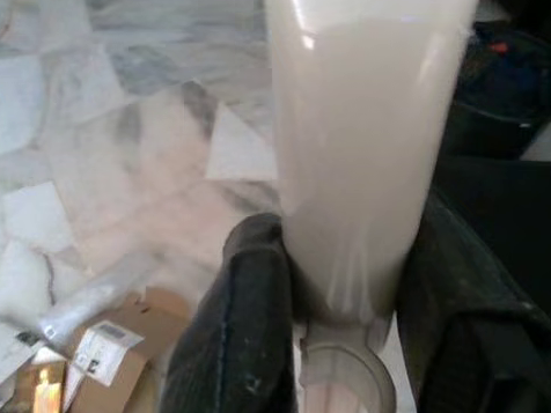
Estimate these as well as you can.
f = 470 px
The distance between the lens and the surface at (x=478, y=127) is 85 centimetres.
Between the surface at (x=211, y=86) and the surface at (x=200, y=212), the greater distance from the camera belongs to the surface at (x=211, y=86).
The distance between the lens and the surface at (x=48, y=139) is 110 centimetres.
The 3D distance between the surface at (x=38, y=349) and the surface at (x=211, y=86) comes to 77 centimetres.
